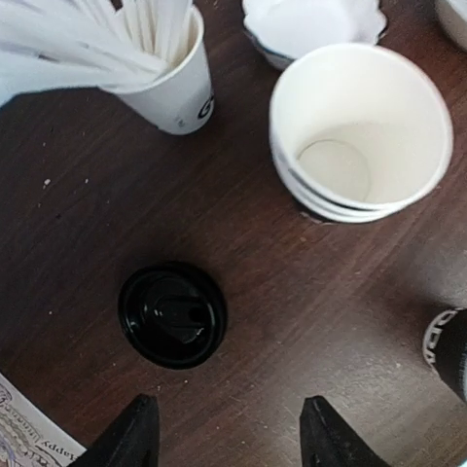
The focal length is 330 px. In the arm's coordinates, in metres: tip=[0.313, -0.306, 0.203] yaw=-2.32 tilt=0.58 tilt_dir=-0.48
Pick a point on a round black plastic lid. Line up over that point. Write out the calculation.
Round black plastic lid: at (172, 314)
Spot straight below the gripper: (265, 333)
Offset right in the image ≈ -0.076 m
Offset up in the image ≈ 0.017 m
Image right, in the arm's axes = (cos(yaw), sin(yaw)) = (cos(-2.32), sin(-2.32)) = (-0.681, -0.732)
Image up, in the arm's axes = (-sin(yaw), cos(yaw)) = (0.732, -0.681)
Move = offset right * image right + offset up * image up = -0.076 * (-0.681, -0.732) + 0.017 * (0.732, -0.681) = (0.064, 0.044) m
Goal = tip + move = (0.313, -0.306) + (0.064, 0.044) = (0.377, -0.262) m
Length of the move = sqrt(0.064^2 + 0.044^2) = 0.078 m
Lined up to begin with (within 0.02 m)? 0.078 >= 0.02, so no
